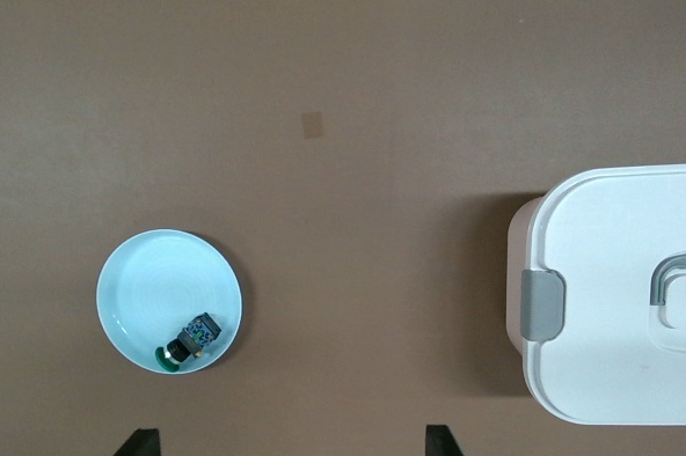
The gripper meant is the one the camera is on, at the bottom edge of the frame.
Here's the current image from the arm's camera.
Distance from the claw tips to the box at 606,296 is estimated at 0.348 m.
